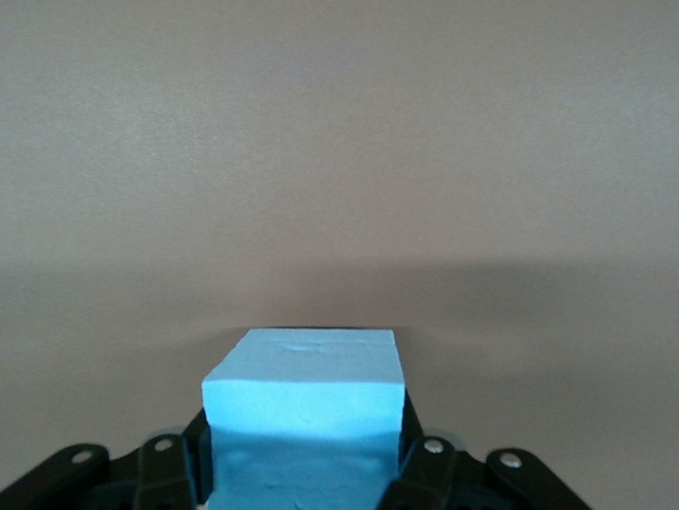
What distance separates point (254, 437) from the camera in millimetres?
126

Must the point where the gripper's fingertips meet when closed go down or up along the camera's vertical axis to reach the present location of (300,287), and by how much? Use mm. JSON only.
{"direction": "up", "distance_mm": 46}

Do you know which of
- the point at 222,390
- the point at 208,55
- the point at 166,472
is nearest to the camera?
the point at 166,472

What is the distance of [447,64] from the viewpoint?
6.83 inches

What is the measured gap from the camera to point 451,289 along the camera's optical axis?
18.5 centimetres

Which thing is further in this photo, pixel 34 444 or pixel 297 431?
pixel 34 444

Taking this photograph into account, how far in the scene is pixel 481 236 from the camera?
182mm

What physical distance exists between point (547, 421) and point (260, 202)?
167 millimetres

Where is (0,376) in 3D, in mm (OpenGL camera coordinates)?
(-157, -55, -187)

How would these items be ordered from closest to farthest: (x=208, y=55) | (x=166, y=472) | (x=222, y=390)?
(x=166, y=472)
(x=222, y=390)
(x=208, y=55)

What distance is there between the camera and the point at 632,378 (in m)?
0.190

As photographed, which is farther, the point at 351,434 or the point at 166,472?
the point at 351,434

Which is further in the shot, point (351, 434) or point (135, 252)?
point (135, 252)

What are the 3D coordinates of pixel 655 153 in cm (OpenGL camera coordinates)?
(13.7, 4.5, -17.8)

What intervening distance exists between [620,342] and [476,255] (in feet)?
0.261

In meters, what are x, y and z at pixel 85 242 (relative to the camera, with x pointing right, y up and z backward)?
(-0.114, 0.006, -0.181)

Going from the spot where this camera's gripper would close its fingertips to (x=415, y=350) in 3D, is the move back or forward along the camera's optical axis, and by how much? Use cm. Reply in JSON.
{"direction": "forward", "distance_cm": 2.4}

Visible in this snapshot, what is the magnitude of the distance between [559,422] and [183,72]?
0.232 meters

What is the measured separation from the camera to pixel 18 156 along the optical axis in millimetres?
176

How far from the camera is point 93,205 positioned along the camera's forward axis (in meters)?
0.179

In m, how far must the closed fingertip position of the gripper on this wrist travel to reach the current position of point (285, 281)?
0.055

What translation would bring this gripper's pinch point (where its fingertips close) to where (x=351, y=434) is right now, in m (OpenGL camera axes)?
(0.014, 0.005, 0.038)

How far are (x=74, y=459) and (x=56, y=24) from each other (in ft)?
0.559

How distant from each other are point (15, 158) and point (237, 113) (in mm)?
99

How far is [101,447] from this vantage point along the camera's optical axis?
111 mm

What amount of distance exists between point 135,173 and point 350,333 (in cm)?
11.7

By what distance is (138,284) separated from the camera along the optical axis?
18.3 centimetres
